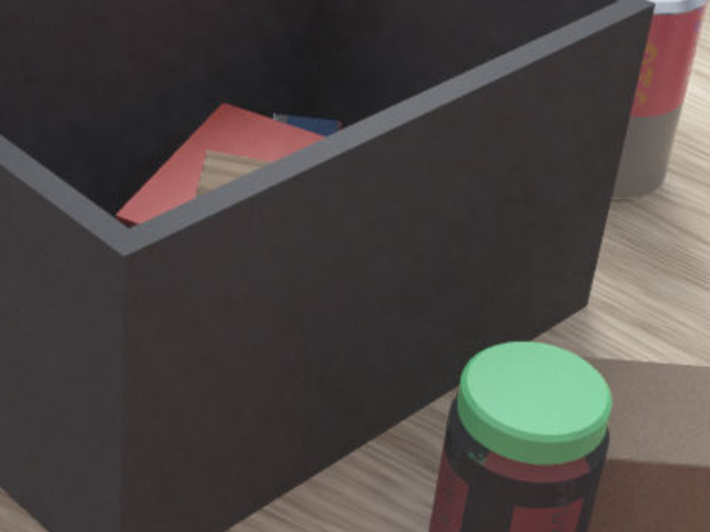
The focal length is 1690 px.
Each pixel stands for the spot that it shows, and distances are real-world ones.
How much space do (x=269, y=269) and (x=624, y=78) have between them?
217mm

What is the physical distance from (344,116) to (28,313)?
0.318 m

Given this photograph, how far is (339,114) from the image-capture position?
0.914 m

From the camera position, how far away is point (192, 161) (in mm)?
794

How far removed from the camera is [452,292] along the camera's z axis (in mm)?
745

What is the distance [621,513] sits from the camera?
0.704 m

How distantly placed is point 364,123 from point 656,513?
205 millimetres

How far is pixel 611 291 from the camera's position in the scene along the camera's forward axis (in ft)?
2.837

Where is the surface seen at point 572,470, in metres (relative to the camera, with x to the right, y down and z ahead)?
(0.081, 0.076, 0.633)

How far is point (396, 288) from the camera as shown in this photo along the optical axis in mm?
708

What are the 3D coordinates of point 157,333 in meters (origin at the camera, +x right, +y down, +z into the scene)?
(-0.071, 0.024, 0.603)

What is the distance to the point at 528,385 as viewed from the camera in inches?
25.28

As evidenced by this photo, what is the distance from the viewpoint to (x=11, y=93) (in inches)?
29.80
